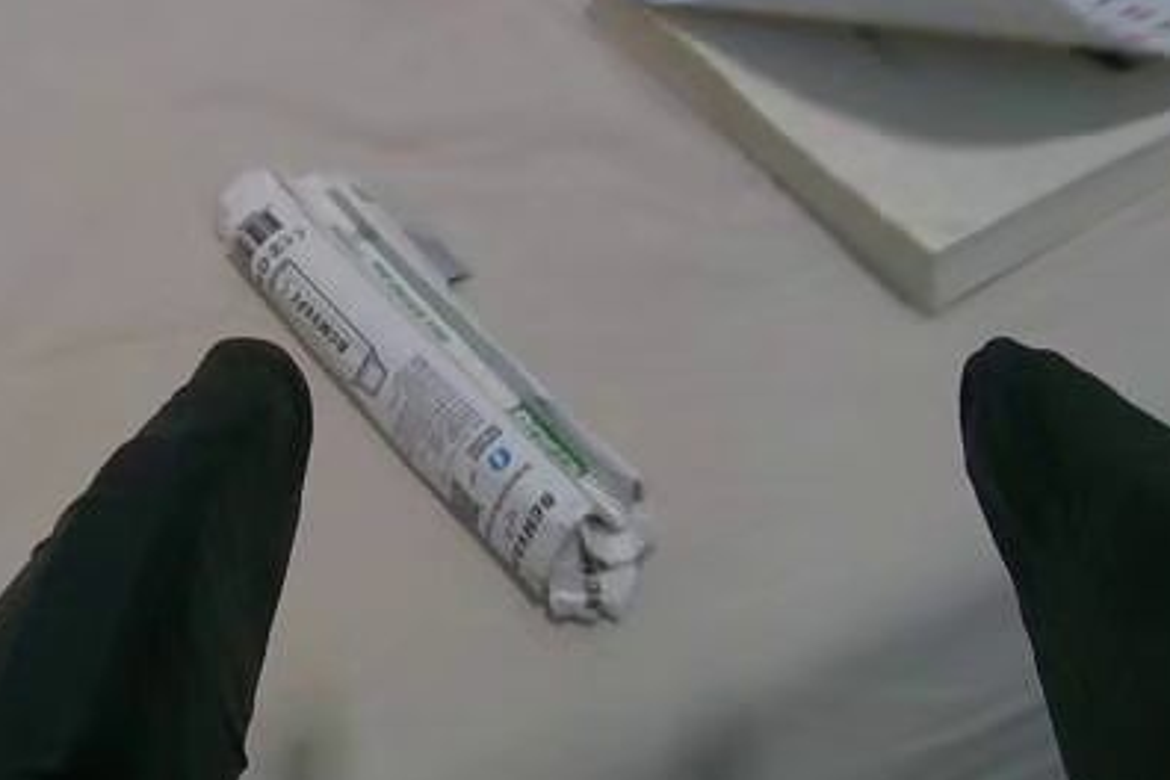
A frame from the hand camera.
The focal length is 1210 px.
Work out how far the small rolled-up white printed wrapper seen at (429, 382) is from the camera's viewpoint. [centimeters] Just the number. 27.3
I'm about to grab the small rolled-up white printed wrapper seen at (429, 382). How wide is it (centimeters)? Just the number. 3.3
